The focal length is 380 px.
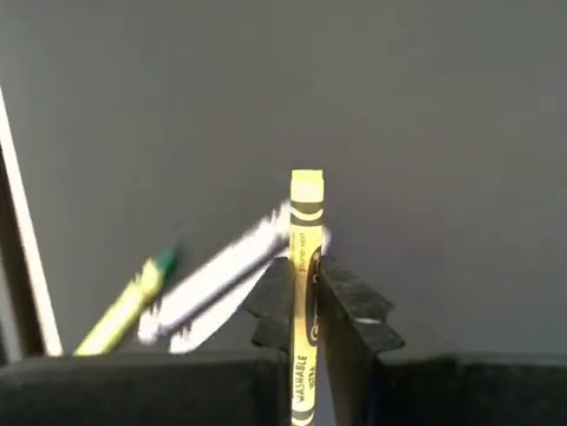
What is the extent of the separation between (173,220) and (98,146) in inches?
1.91

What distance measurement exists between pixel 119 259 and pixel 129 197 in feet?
0.091

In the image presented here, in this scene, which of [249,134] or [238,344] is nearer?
[238,344]

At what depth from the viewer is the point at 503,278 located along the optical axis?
0.151m

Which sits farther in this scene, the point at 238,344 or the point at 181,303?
the point at 181,303

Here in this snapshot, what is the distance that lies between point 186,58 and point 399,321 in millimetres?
143

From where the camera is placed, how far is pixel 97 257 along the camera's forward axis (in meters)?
0.168

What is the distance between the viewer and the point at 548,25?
151 mm

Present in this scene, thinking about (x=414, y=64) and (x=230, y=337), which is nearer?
(x=230, y=337)

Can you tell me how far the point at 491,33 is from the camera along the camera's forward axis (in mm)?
153

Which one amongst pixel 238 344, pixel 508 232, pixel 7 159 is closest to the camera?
pixel 238 344

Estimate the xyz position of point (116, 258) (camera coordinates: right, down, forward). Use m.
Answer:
(-0.074, 0.020, 0.167)

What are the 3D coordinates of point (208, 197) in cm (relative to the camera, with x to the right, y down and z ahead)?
(-3.2, -0.7, 16.3)

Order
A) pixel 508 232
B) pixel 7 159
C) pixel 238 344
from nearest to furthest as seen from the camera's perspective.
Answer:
pixel 238 344 < pixel 508 232 < pixel 7 159

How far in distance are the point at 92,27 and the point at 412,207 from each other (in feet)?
0.528

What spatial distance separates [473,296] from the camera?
152 millimetres

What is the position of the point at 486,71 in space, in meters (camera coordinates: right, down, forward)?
(0.080, -0.056, 0.153)

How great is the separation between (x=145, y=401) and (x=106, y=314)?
150 millimetres

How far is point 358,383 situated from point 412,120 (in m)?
0.117

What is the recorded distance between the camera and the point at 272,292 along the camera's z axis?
0.263 feet

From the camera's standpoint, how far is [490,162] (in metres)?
0.152

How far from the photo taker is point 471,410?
4.0 cm

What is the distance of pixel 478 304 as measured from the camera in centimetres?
15.1
